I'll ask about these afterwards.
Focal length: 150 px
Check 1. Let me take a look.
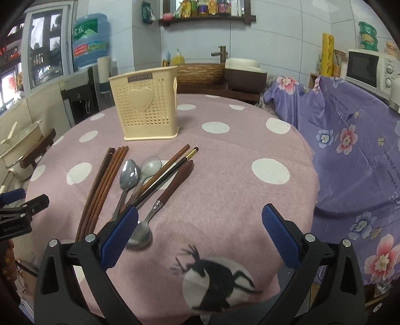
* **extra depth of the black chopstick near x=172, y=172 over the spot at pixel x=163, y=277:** 12.4 cm
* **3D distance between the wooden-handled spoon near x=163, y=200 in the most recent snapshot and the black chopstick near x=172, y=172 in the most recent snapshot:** 5.6 cm
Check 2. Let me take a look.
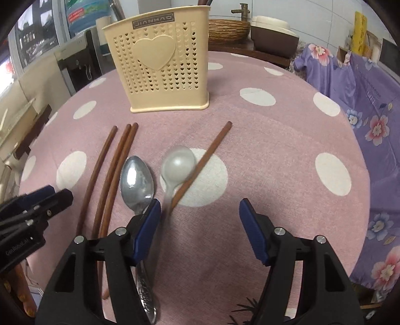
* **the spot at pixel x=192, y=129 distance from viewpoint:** 20.0 cm
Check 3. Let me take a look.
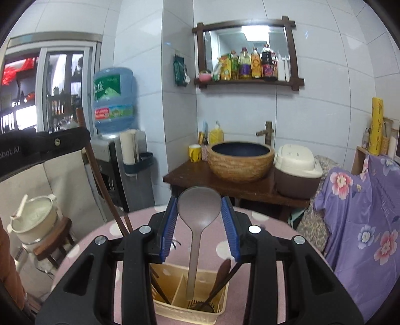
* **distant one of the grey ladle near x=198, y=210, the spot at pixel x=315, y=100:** the spot at pixel x=315, y=100
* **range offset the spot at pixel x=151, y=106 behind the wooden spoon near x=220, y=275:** 67.5 cm
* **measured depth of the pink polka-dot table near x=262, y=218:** 49.9 cm
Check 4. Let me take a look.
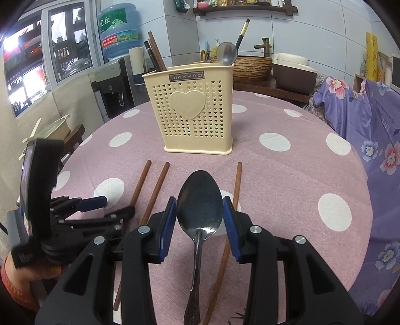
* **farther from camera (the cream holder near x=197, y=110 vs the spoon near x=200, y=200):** the cream holder
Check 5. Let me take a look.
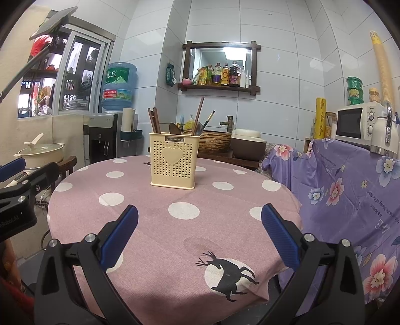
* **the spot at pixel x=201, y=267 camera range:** 17.8 cm
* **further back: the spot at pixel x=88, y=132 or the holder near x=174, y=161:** the spot at pixel x=88, y=132
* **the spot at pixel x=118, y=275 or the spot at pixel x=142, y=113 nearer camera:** the spot at pixel x=118, y=275
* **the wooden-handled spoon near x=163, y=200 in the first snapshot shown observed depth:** 20.0 cm
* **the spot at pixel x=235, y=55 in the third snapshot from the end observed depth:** 83.1 cm
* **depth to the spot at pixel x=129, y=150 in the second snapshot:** 18.4 cm
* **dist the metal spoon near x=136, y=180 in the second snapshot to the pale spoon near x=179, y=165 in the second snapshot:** 4.4 cm
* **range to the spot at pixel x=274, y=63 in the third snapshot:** 71.6 cm
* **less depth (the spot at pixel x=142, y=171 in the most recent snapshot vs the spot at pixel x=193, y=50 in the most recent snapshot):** the spot at pixel x=142, y=171 in the most recent snapshot
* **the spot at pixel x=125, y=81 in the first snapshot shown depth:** 25.4 cm
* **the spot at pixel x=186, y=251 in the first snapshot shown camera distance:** 14.5 cm
